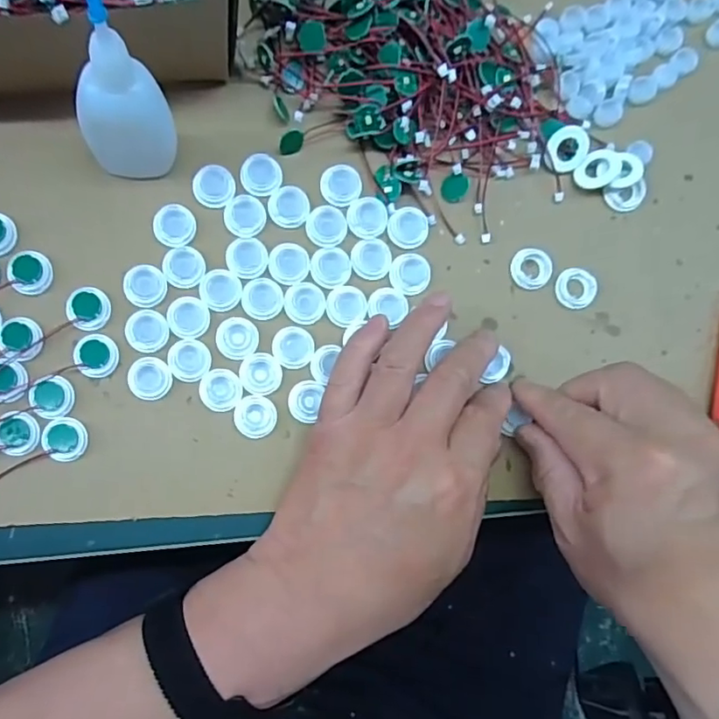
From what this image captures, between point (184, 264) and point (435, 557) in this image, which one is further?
point (184, 264)

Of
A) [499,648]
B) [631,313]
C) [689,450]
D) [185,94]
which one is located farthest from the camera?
[499,648]

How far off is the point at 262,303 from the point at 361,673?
0.29 m

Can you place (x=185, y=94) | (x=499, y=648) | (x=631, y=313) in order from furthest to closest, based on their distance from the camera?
1. (x=499, y=648)
2. (x=631, y=313)
3. (x=185, y=94)

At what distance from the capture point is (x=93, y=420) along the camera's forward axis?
27.5cm

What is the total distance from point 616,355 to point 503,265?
0.274ft

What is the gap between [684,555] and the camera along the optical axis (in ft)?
0.80

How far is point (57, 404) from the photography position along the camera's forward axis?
267 mm

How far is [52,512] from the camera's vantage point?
0.848 feet

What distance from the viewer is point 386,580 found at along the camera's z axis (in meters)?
0.25

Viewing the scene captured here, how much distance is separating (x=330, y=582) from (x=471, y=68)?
0.28m

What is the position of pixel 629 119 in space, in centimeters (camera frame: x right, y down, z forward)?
(15.0, -13.3, 38.4)

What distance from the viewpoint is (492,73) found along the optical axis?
34.7 centimetres

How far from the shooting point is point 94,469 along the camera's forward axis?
271 millimetres

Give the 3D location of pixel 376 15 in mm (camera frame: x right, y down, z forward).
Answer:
(4, -176, 334)

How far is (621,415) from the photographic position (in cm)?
28.4

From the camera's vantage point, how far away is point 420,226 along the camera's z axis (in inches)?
13.32

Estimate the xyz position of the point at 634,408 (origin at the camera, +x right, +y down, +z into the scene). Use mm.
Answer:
(123, 26, 281)

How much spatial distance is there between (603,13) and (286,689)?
41.4 centimetres

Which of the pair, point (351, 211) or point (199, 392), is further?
point (351, 211)

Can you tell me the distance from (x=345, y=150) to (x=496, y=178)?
8.8 cm

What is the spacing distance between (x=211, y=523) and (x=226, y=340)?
0.326 feet

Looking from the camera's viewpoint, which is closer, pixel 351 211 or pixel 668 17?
pixel 351 211
